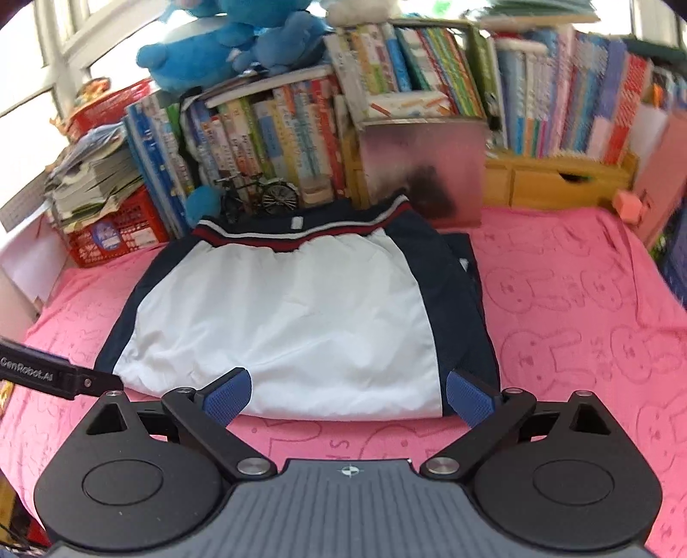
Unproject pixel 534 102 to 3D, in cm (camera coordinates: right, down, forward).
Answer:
(27.4, -29.2, 35.6)

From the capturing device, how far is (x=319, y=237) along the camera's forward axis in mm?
428

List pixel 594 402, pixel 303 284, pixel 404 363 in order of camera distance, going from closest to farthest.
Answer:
pixel 594 402 → pixel 404 363 → pixel 303 284

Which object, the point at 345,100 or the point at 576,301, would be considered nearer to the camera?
the point at 576,301

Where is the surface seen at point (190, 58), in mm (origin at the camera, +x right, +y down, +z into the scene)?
(-249, -364, 338)

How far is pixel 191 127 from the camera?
1.398 feet

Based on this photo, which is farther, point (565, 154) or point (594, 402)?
point (565, 154)

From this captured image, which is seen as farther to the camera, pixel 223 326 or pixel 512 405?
pixel 223 326

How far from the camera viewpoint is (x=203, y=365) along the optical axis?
0.994 feet

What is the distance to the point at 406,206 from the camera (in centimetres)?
40.9

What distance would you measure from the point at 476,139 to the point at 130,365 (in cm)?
53.7

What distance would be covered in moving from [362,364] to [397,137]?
0.291 meters

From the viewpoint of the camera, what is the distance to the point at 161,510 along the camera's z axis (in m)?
0.037

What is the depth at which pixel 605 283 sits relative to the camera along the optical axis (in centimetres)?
31.7

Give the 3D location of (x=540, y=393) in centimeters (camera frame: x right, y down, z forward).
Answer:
(17.9, 9.3, 25.6)

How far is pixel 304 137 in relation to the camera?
457 millimetres

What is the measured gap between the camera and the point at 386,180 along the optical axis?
42.1 centimetres

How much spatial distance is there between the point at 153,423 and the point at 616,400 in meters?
0.363

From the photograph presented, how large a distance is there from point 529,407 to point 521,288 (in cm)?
31.4

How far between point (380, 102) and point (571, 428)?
0.447 m

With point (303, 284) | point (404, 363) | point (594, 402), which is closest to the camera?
point (594, 402)

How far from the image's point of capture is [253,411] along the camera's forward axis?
276mm

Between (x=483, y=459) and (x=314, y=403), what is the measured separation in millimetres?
226
